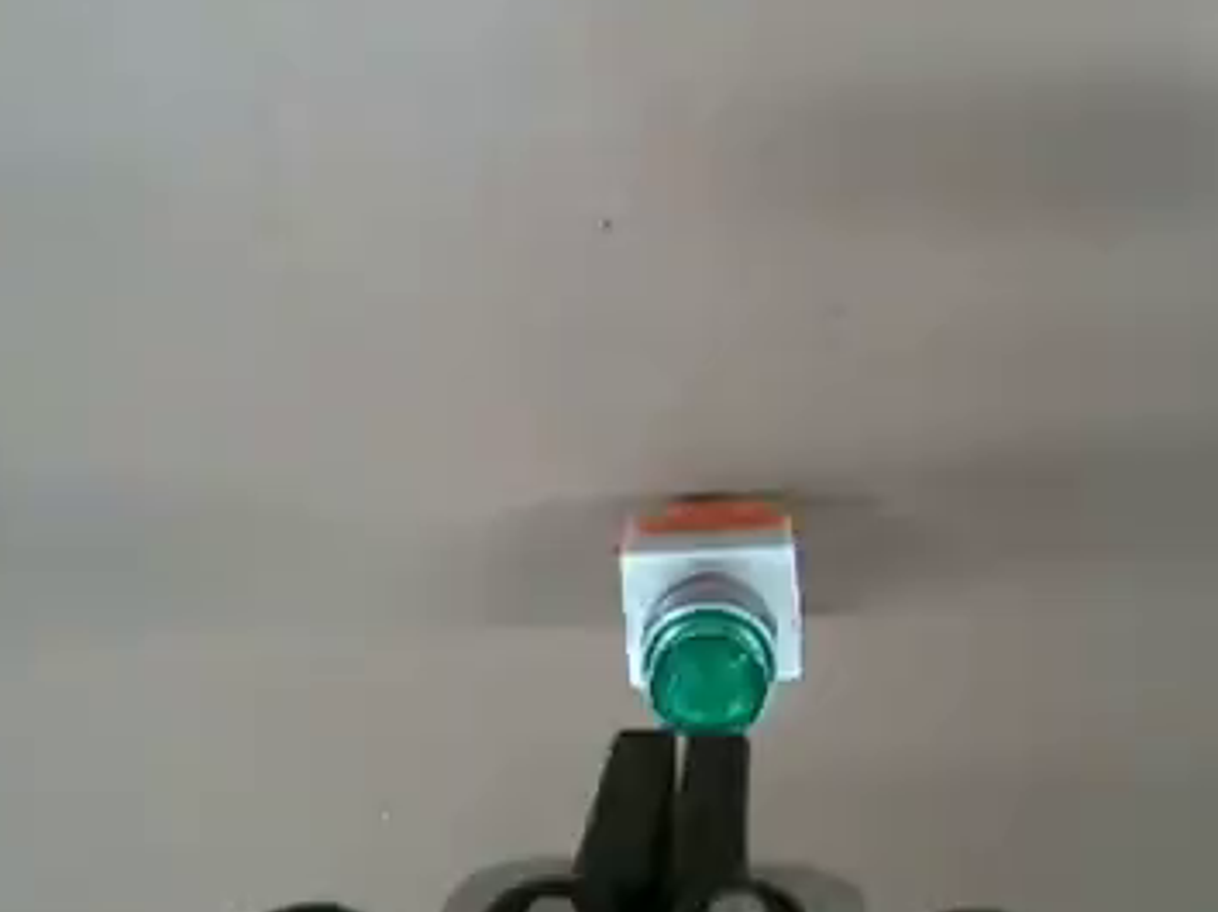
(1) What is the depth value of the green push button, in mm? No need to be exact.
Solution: 256
